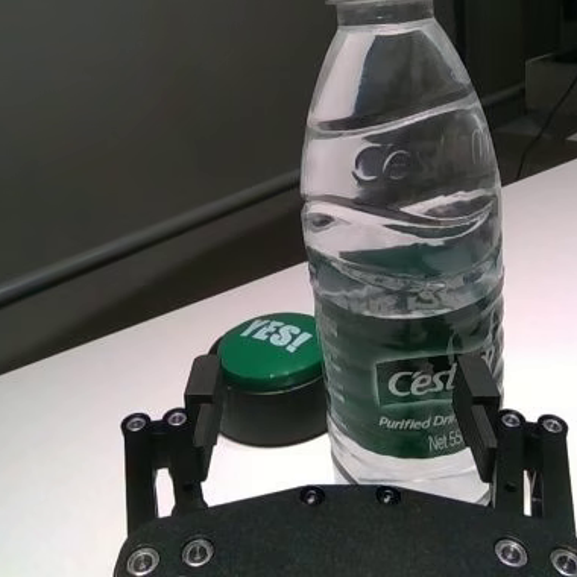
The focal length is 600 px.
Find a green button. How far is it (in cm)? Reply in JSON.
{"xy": [271, 353], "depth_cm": 31.3}
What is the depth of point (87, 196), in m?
0.859
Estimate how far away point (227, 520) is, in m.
0.103
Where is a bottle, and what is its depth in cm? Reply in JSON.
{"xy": [401, 227], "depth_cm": 17.1}
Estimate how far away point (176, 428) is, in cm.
14.4
